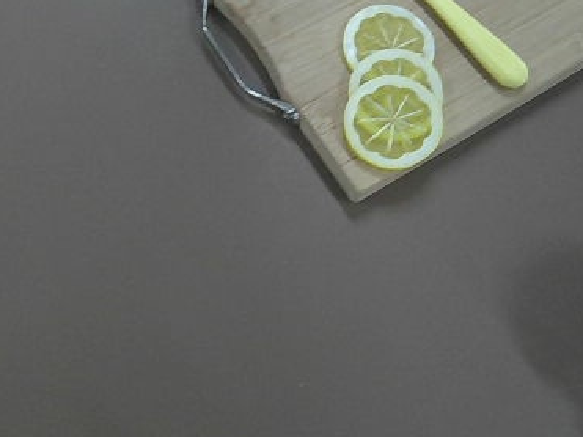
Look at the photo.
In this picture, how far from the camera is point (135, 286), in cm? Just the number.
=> 40.2
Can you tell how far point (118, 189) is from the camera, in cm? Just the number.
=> 42.2
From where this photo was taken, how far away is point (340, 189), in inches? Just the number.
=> 17.1
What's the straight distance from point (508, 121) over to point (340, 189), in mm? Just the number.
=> 119
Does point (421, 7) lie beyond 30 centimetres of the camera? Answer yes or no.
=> yes
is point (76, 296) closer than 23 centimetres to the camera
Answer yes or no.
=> no
